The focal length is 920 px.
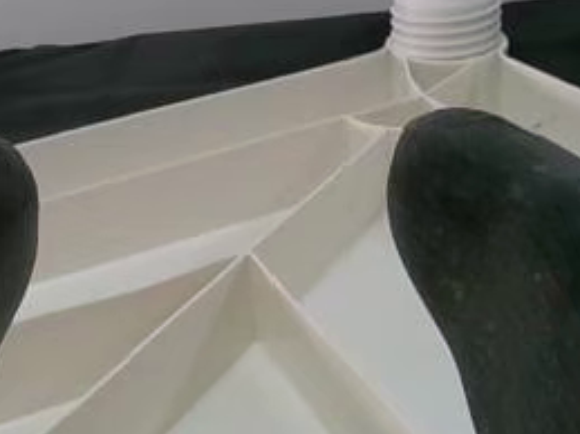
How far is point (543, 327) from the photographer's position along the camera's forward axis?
0.251 feet

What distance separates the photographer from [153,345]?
24.0 centimetres

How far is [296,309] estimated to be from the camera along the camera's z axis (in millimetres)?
255

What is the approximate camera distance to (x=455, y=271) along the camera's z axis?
0.308 feet

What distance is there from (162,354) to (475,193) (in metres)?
0.168

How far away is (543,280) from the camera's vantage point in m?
0.076

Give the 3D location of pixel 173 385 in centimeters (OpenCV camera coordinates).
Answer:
(-3.1, 4.4, 24.5)

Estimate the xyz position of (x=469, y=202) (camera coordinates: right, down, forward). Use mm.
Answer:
(16, -2, 89)

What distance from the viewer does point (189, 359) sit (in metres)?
0.251

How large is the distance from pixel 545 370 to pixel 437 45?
0.339 m

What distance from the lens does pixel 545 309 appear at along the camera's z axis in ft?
0.250

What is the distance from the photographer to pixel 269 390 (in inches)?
10.12

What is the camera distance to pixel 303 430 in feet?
0.790

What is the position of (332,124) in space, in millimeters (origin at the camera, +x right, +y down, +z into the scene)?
(16, -36, 355)
